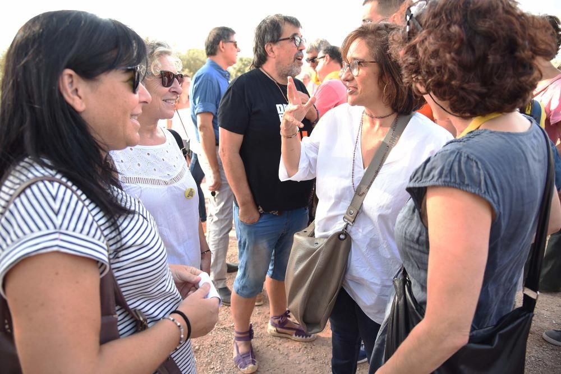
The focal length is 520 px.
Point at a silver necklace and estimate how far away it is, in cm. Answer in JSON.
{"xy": [380, 166], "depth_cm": 171.9}
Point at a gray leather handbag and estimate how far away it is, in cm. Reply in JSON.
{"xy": [328, 252], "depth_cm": 174.8}
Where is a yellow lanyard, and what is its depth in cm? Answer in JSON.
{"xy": [478, 123], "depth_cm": 126.7}
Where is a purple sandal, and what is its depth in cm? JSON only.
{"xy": [282, 325], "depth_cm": 258.4}
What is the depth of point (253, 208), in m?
2.303
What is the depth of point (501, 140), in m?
1.197
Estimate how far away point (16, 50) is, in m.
1.107
